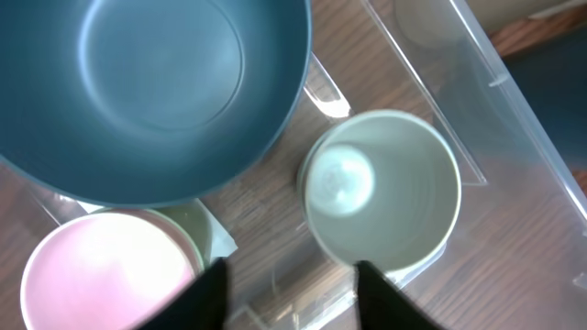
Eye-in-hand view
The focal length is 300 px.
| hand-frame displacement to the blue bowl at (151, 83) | Left: 3.7 in; up: 1.4 in; forward: 5.1 in |
